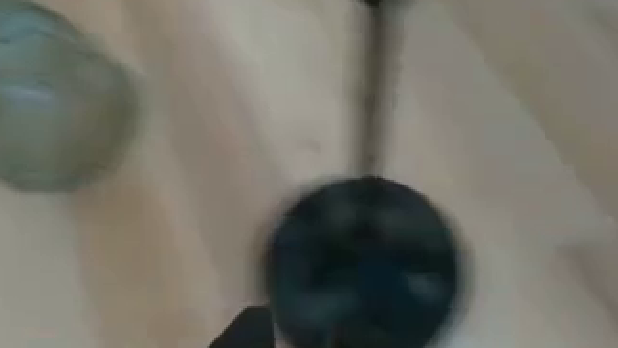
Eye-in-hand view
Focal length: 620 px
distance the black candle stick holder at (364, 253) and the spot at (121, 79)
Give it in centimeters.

13.0

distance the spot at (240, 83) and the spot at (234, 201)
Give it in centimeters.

5.7

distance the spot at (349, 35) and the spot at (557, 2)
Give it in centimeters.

8.6

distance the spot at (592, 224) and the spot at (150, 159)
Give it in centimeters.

15.9

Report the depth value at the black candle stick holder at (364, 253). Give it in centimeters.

19.7

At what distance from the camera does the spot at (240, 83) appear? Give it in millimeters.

260

